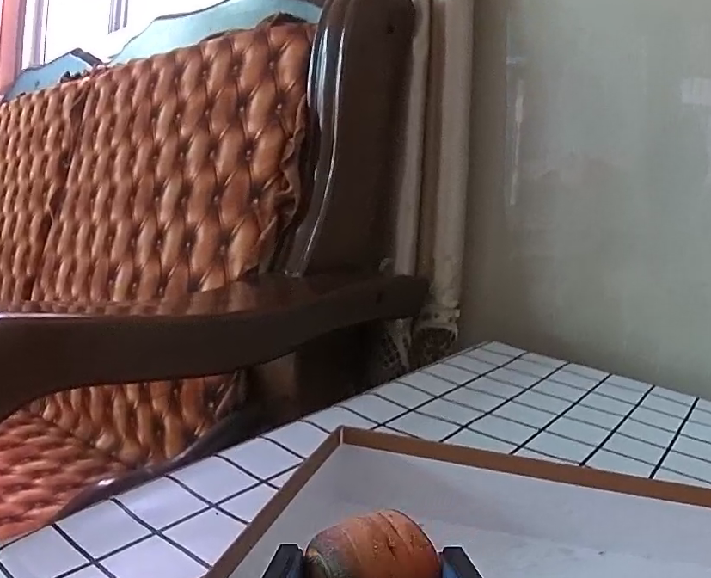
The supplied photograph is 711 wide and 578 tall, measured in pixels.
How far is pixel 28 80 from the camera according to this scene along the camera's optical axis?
1.16 m

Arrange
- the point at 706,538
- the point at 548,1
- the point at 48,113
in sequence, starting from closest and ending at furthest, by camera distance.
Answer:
1. the point at 706,538
2. the point at 548,1
3. the point at 48,113

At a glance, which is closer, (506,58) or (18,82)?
(506,58)

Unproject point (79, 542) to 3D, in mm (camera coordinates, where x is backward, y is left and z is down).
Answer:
(-285, 141, 122)

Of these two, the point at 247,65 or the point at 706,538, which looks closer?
the point at 706,538

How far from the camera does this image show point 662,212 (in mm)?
602

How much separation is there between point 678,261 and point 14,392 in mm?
592

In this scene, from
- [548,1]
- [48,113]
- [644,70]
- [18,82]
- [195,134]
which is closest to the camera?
[644,70]

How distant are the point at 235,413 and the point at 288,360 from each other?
7.8cm

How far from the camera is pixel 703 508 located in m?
0.28

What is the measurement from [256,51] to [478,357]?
0.41 metres

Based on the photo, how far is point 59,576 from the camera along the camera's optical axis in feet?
0.84

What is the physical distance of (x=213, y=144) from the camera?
69.5 centimetres

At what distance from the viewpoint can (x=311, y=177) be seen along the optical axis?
638mm

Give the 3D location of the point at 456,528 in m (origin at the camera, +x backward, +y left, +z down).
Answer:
(-0.311, -0.052, 0.122)

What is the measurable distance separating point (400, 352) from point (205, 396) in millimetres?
226

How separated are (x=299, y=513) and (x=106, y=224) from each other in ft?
2.08

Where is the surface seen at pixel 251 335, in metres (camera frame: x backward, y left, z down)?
(-0.492, 0.080, 0.034)

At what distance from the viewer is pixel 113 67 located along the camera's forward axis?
88.8cm

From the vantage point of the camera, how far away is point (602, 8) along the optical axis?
61.4 cm

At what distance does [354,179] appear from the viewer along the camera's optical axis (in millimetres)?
657

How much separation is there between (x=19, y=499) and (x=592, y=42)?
0.77m

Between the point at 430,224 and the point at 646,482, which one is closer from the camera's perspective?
the point at 646,482
